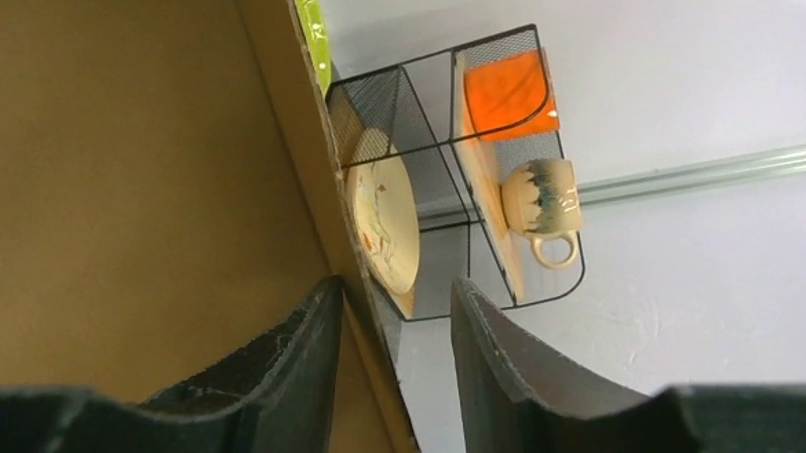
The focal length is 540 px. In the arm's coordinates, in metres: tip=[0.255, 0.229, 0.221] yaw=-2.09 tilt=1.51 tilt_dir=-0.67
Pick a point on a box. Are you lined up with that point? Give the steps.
Box: at (155, 214)
Where the gripper would land if lowered vertically: (210, 315)
Gap right in the image ≈ -0.023 m
Gap up in the image ≈ 0.027 m
Image right, in the arm's axes = (cos(yaw), sin(yaw)) = (cos(-2.09), sin(-2.09)) = (-0.496, -0.868)
Image up, in the arm's axes = (-sin(yaw), cos(yaw)) = (0.868, -0.496)
Move = gap right * image right + gap up * image up = -0.023 * (-0.496, -0.868) + 0.027 * (0.868, -0.496) = (0.035, 0.007) m
Target = tip + move = (0.255, 0.229) + (0.035, 0.007) = (0.290, 0.236) m
Distance to move = sqrt(0.035^2 + 0.007^2) = 0.036 m
Lined up (within 0.02 m)? 0.036 >= 0.02, so no
